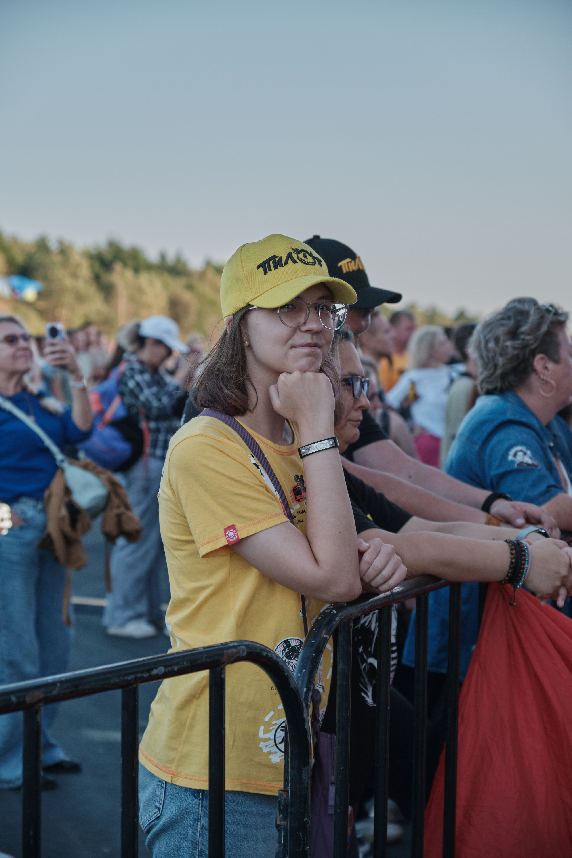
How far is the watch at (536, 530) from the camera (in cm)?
342.0
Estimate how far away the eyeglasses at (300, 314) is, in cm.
309.0
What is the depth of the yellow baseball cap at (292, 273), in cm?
309.0
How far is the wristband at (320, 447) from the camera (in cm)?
299.0
